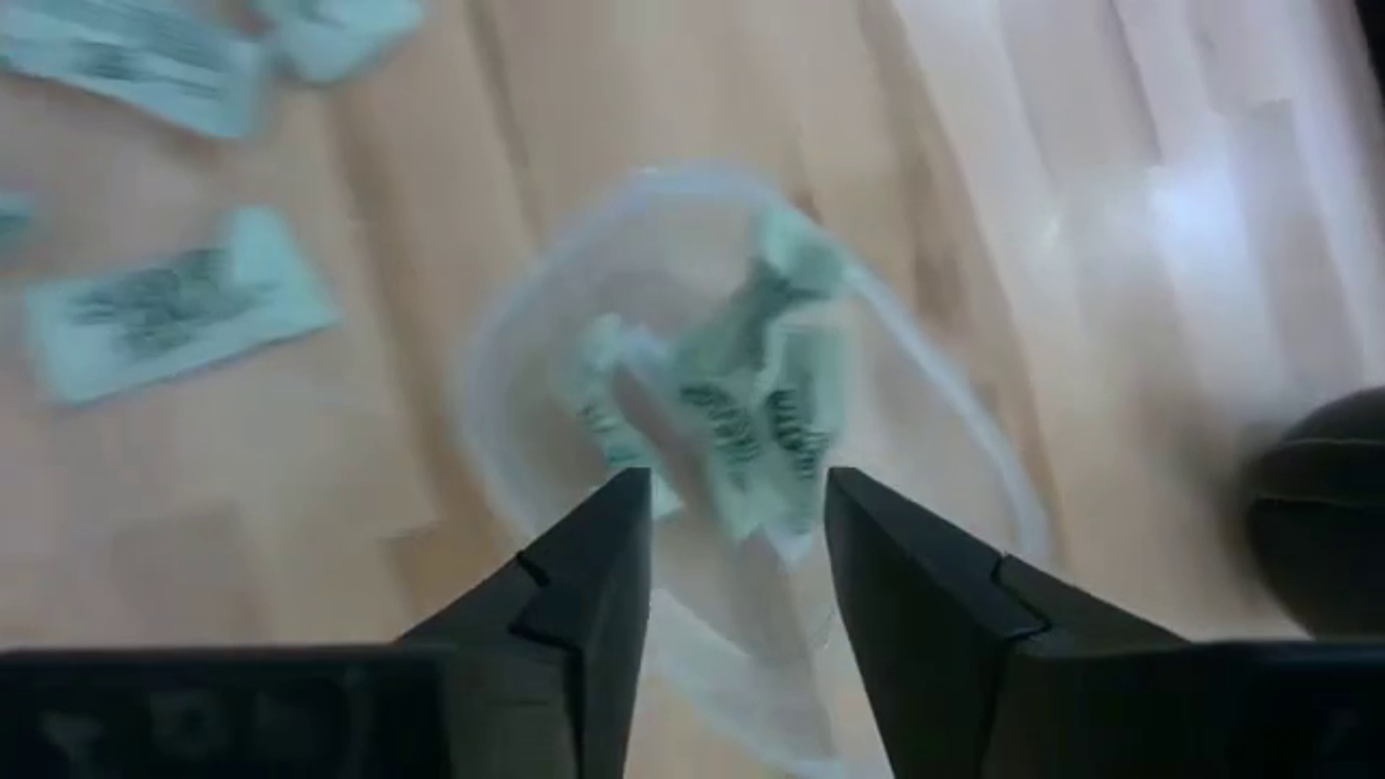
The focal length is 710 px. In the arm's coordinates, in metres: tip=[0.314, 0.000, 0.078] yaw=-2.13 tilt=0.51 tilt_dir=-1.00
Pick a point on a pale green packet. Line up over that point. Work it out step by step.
Pale green packet: at (126, 327)
Where the gripper would land: (651, 483)
Gap right in the picture ~ -0.124 m
Gap up in the picture ~ 0.037 m
Picture right, in the arm's axes = (cos(yaw), sin(yaw)) = (cos(-2.13), sin(-2.13)) = (-0.531, -0.848)
Picture up, in the arm's axes = (-sin(yaw), cos(yaw)) = (0.848, -0.531)
Move = gap right * picture right + gap up * picture up = -0.124 * (-0.531, -0.848) + 0.037 * (0.848, -0.531) = (0.097, 0.086) m
Target = tip + move = (0.314, 0.000) + (0.097, 0.086) = (0.411, 0.086) m
Distance to move = sqrt(0.097**2 + 0.086**2) = 0.130 m
Lined up already (within 0.02 m)? 0.130 >= 0.02, so no
